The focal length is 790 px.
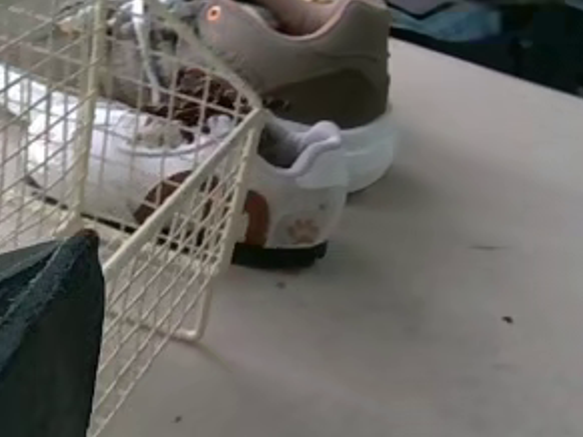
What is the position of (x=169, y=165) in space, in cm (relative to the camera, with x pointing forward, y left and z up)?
(35.9, 5.4, 2.4)

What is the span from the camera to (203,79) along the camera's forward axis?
1.206 ft

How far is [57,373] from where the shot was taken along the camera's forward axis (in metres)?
0.080

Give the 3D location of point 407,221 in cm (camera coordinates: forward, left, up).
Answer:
(44.4, -6.6, -0.1)

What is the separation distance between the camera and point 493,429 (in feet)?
1.052

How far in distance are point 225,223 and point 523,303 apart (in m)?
0.173

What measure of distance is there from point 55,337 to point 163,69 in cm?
32.7

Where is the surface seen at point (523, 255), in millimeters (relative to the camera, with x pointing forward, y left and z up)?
(439, -129, -20)

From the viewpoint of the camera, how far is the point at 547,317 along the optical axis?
0.395 meters

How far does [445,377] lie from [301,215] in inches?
3.82

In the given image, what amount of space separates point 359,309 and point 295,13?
0.585 feet

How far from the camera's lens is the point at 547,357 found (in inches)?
14.49

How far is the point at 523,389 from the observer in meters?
0.345

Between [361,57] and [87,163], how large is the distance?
0.158 meters

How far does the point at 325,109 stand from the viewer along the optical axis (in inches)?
16.73

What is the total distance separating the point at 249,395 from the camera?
309 mm

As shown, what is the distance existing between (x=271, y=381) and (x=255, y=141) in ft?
0.318

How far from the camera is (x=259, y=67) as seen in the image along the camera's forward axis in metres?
0.409
